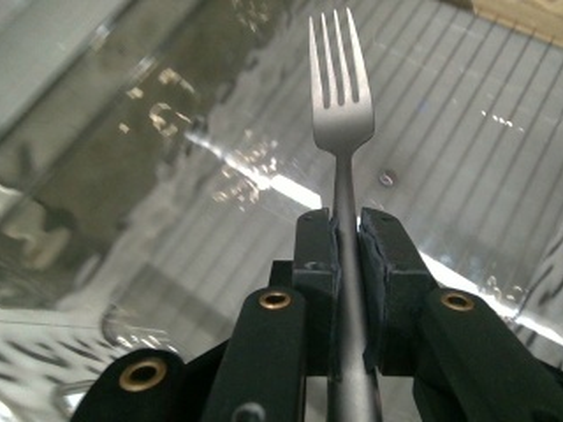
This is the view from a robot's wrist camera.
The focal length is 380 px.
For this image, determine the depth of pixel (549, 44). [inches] 7.5 in
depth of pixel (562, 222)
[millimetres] 160 mm
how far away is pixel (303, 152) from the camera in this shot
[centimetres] 18.8 cm
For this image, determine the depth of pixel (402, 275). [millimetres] 72 mm
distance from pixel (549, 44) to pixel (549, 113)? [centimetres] 4.3 cm
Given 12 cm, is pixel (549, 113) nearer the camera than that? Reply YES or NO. NO
